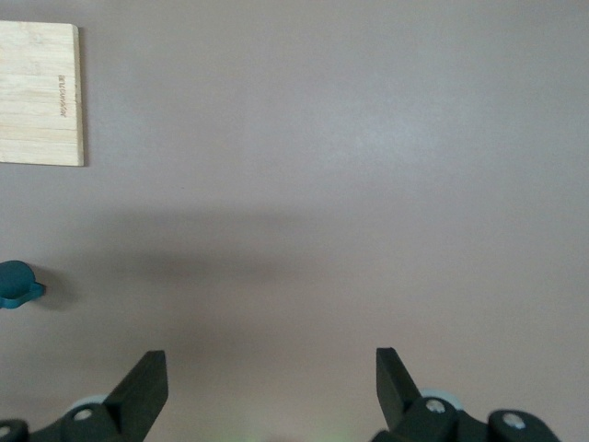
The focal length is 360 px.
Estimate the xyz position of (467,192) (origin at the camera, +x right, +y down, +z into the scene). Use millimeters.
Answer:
(296, -51, 614)

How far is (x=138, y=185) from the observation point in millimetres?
648

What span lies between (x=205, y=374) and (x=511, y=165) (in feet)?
2.23

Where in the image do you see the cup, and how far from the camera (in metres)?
(16, 283), 0.634 metres

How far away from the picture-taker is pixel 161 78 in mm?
616

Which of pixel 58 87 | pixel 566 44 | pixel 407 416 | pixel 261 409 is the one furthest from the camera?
pixel 261 409

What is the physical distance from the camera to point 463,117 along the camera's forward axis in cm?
59.5

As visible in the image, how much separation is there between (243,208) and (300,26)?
323 millimetres

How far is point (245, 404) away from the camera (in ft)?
2.31

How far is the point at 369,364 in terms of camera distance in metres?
0.67

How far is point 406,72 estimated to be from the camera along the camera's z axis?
0.59 metres

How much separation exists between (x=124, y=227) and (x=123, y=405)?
60.8 centimetres

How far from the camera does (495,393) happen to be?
66.7 cm

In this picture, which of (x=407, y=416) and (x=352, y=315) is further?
(x=352, y=315)

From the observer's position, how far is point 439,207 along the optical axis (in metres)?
0.62

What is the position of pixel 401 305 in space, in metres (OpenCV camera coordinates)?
(0.193, 0.152, 0.652)

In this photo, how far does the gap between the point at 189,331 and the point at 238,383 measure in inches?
5.56
